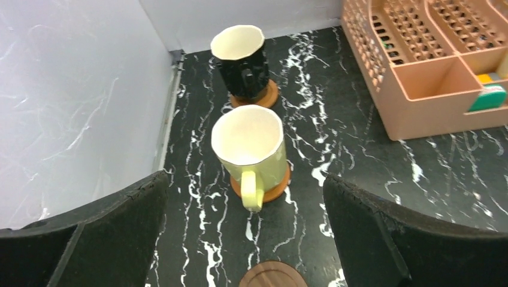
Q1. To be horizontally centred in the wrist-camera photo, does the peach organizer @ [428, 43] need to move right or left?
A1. left

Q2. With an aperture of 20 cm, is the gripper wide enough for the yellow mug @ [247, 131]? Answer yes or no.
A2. Yes.

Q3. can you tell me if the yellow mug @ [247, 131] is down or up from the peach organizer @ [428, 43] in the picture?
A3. down

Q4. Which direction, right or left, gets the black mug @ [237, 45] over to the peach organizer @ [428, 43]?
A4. right

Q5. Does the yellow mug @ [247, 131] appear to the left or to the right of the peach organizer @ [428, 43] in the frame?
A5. left

